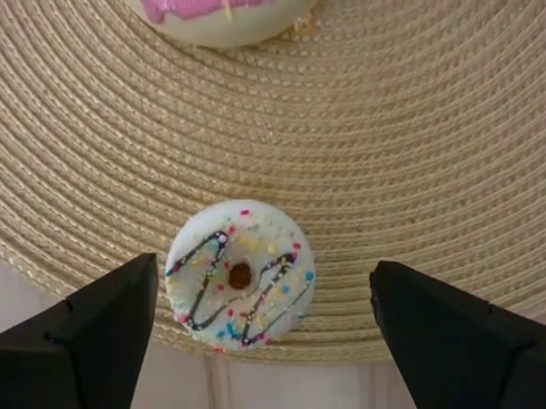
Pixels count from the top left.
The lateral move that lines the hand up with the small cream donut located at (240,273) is 0.3 inches left.
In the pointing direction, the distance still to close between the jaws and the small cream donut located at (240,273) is 0.3 inches.
